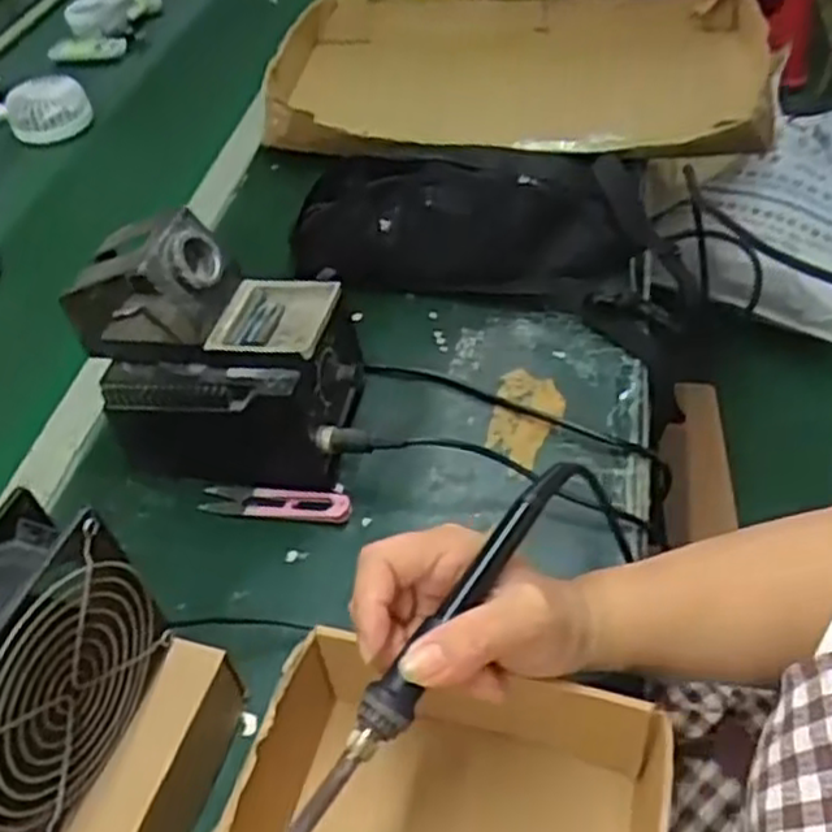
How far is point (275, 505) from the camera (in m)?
0.576
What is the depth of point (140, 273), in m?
0.524
